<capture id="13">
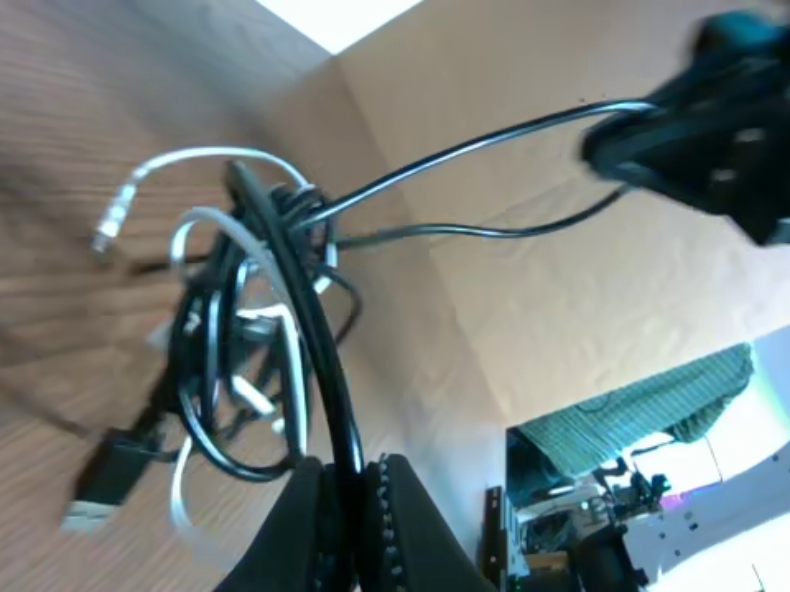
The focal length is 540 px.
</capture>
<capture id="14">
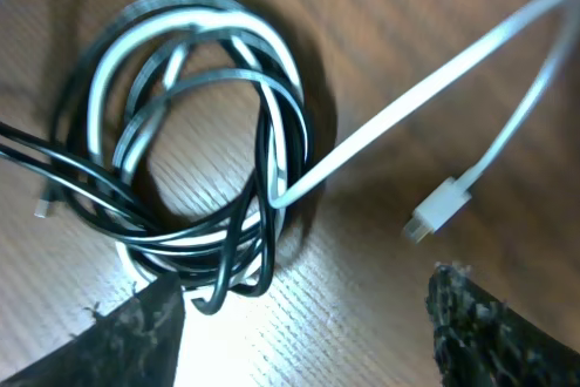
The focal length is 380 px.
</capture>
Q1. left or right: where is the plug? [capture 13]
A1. Left

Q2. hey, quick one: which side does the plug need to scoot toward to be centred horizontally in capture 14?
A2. Left

